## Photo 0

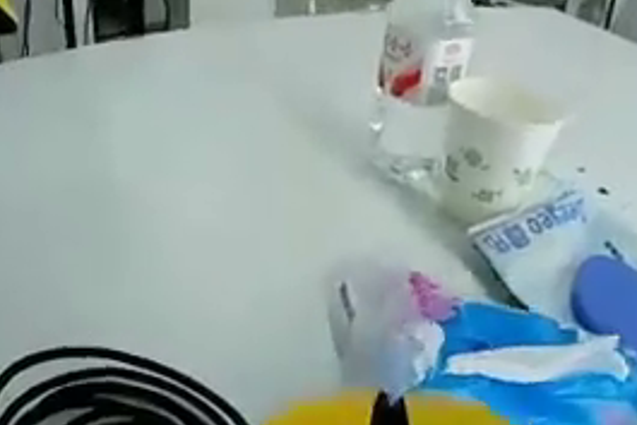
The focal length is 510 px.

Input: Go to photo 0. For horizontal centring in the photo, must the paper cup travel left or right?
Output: left
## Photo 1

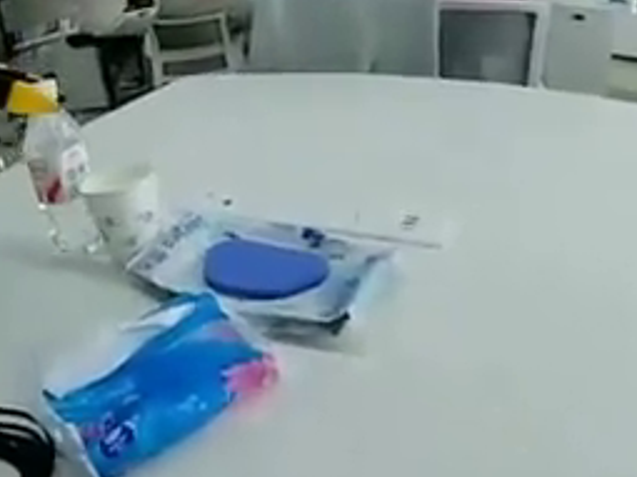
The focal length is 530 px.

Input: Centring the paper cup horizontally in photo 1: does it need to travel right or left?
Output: right
